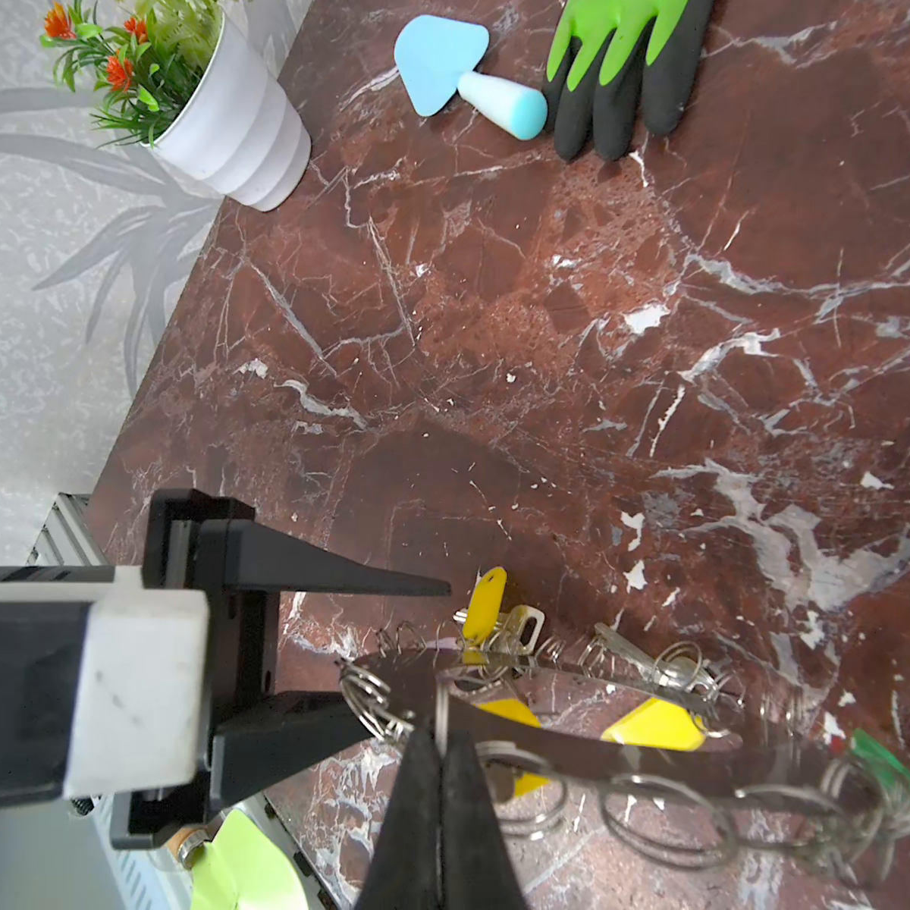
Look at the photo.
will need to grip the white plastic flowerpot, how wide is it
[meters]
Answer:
0.112
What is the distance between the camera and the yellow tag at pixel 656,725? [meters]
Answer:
0.208
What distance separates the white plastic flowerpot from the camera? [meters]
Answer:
0.455
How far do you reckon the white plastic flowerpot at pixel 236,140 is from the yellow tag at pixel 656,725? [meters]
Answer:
0.515
